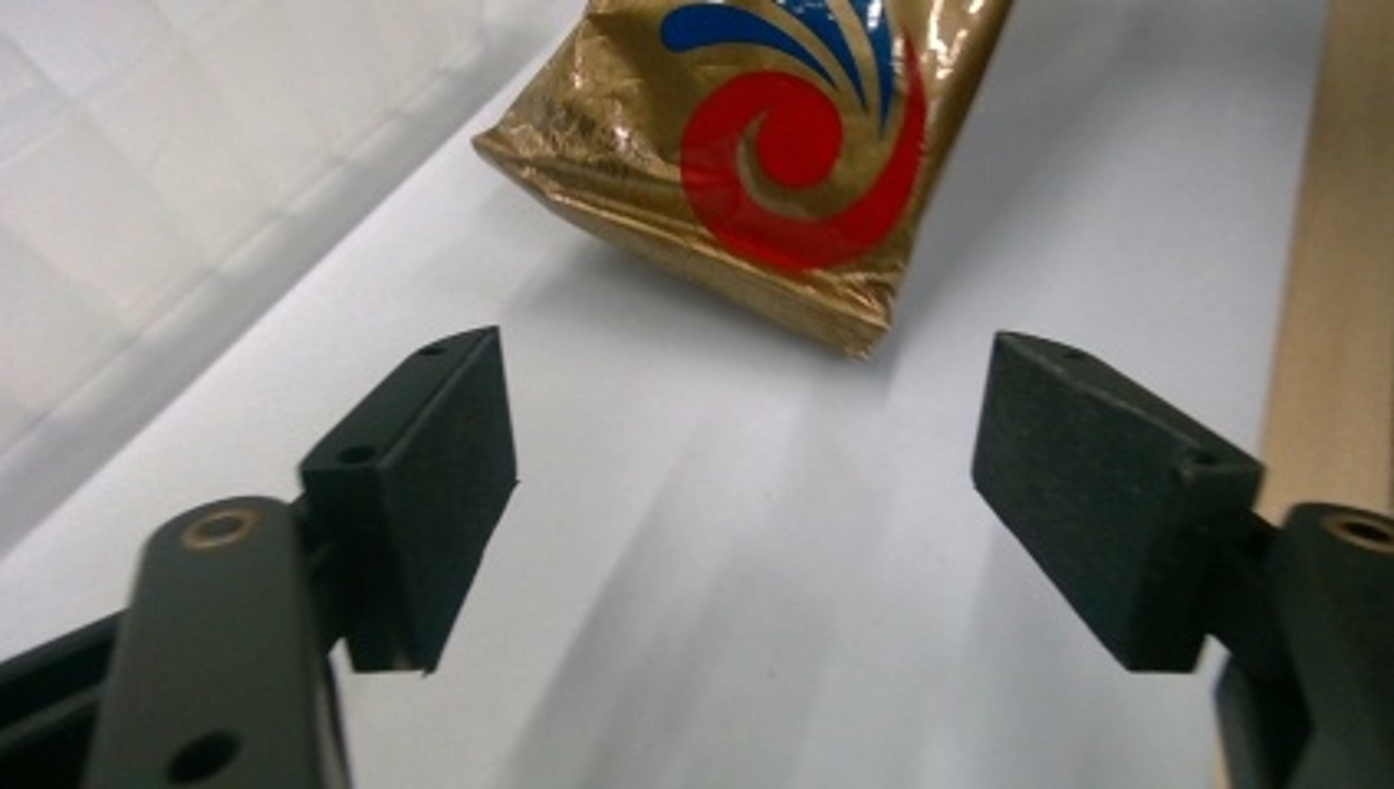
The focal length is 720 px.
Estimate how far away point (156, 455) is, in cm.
15.5
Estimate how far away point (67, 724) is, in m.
0.059
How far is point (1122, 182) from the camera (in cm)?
19.2
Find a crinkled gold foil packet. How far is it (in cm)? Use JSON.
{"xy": [728, 129], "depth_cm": 14.6}
